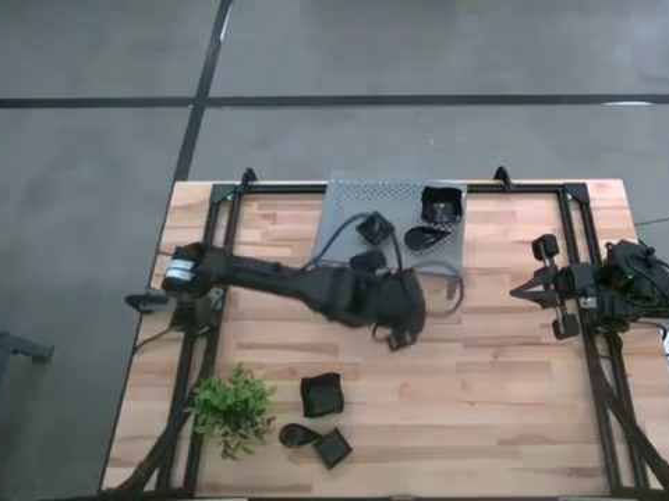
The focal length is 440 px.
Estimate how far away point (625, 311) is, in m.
0.895
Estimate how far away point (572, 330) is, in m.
0.760
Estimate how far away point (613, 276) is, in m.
0.759
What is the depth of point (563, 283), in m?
0.803
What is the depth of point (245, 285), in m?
0.649
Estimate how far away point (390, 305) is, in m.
0.643
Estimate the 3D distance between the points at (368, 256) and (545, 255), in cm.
32.8
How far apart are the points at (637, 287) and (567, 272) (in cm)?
12.0
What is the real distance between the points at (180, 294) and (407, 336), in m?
0.369
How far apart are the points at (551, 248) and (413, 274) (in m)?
0.261
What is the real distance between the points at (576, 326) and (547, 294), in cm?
7.2
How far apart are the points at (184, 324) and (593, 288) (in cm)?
78.6
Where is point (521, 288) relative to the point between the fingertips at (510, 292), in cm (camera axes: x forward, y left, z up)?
-0.4, -1.9, 0.8
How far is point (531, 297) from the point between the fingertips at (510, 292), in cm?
3.7
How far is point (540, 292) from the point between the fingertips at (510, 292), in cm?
5.1
